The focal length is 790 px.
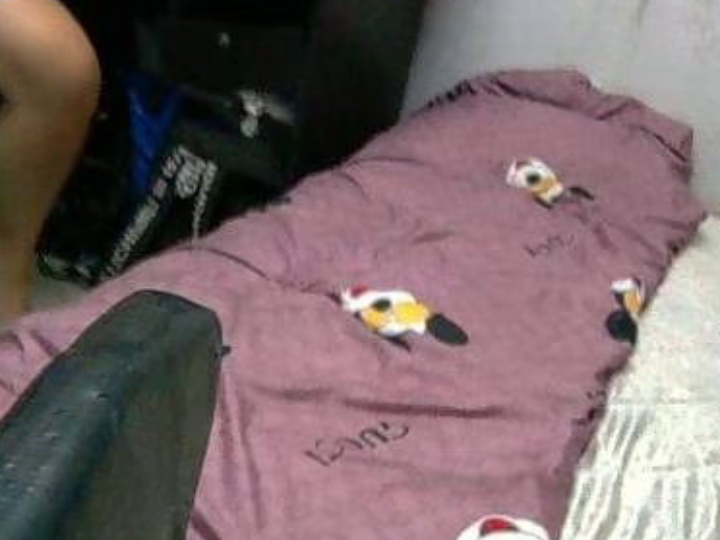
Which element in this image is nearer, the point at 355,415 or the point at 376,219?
the point at 355,415

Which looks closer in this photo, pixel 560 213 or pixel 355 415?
pixel 355 415

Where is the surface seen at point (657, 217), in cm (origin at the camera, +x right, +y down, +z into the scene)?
(40.7, -7.1, 104.5)

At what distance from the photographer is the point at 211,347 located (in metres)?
0.099

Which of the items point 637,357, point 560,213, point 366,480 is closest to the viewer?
point 366,480

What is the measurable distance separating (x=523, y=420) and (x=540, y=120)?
667mm

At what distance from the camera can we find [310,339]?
27.74 inches

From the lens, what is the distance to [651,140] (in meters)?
1.168

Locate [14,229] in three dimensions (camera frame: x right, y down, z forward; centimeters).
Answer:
(-47.6, -5.6, 112.9)

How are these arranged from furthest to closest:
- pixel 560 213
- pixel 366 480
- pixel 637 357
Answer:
pixel 560 213 > pixel 637 357 > pixel 366 480

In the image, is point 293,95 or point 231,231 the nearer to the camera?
point 231,231

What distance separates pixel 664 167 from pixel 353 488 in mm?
794

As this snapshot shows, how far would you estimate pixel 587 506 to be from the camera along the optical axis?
0.607 m

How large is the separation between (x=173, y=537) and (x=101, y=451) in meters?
0.027

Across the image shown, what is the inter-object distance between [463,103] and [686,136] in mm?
349

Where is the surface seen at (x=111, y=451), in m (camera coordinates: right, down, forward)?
(-0.021, 0.016, 0.069)

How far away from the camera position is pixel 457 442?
61.7 cm

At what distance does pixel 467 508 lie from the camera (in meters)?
0.559

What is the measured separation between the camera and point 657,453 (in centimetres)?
67.7

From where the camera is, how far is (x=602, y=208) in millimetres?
1052

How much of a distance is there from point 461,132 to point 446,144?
0.043m

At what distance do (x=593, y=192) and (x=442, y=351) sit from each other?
0.474 metres

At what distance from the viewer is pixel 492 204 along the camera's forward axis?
1.017 meters
